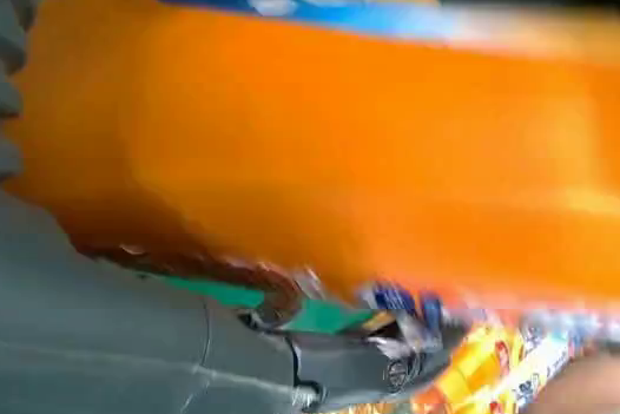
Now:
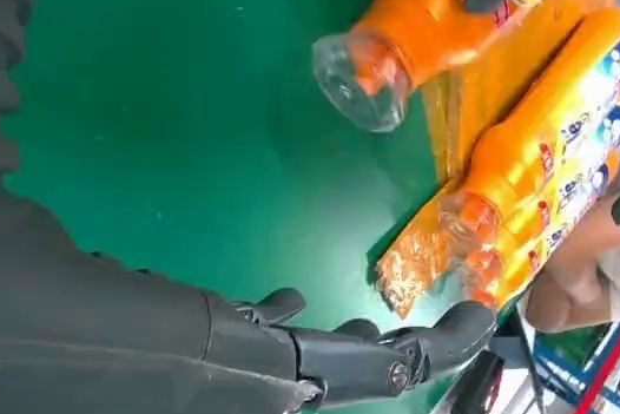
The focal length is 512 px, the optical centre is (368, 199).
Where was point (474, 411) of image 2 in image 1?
out of view
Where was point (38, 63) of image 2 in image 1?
out of view
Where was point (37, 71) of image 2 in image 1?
out of view
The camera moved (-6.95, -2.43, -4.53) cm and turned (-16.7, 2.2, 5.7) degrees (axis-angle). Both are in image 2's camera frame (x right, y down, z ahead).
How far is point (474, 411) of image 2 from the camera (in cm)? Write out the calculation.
In image 1: out of view, so can't triangulate
Depth by eye ≈ 79.6 cm
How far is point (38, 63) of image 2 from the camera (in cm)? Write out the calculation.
In image 1: out of view, so can't triangulate
Depth by eye ≈ 19.1 cm
